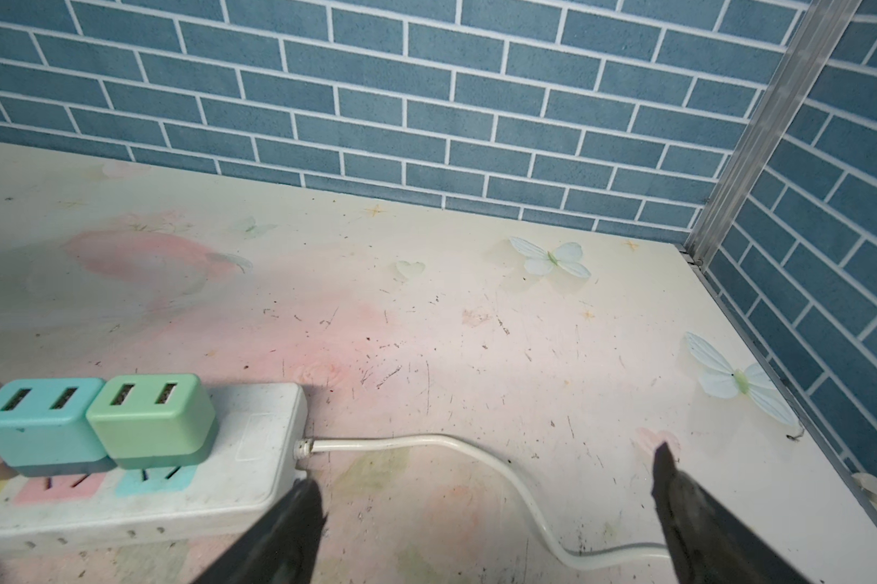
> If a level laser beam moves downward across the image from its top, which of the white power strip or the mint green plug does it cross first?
The mint green plug
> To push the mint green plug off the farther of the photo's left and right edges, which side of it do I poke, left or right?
Left
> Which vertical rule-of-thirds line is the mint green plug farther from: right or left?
Right
